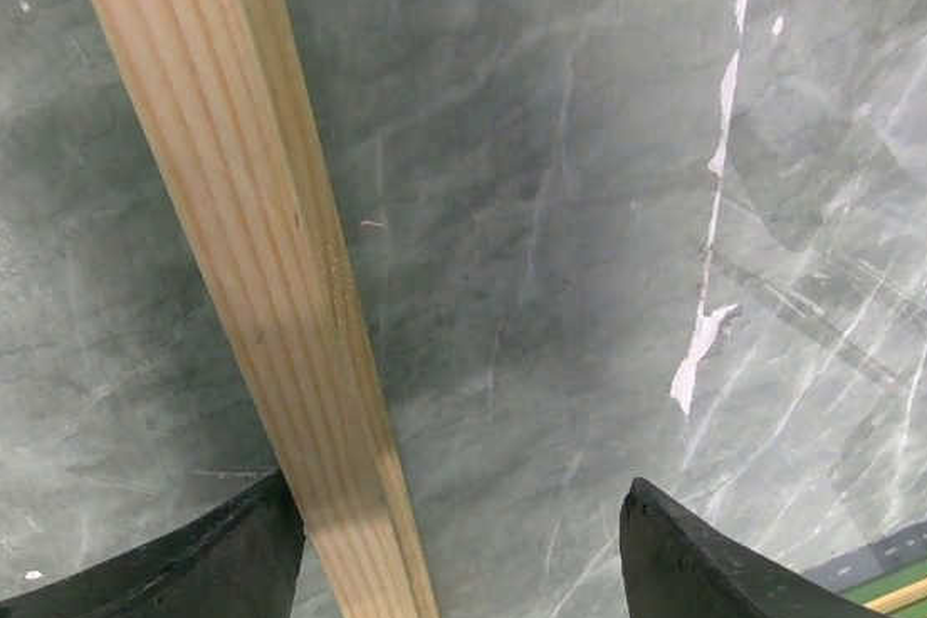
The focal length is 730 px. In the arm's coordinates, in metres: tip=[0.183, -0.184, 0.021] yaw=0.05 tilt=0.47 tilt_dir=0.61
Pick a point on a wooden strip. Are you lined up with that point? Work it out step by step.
Wooden strip: pixel (215, 91)
Going straight down, the gripper lands at: (438, 442)
Offset right in the picture ≈ -0.031 m
Offset up in the picture ≈ 0.080 m
Picture right, in the arm's axes = (cos(yaw), sin(yaw)) = (cos(0.05), sin(0.05)) = (0.999, 0.050)
Picture up, in the arm's axes = (-sin(yaw), cos(yaw)) = (-0.050, 0.999)
Move = offset right * picture right + offset up * picture up = -0.031 * (0.999, 0.050) + 0.080 * (-0.050, 0.999) = (-0.035, 0.078) m
Goal = tip + move = (0.183, -0.184) + (-0.035, 0.078) = (0.148, -0.106) m
Distance to move = sqrt((-0.035)^2 + 0.078^2) = 0.085 m
Lined up (within 0.02 m)? 0.085 >= 0.02, so no
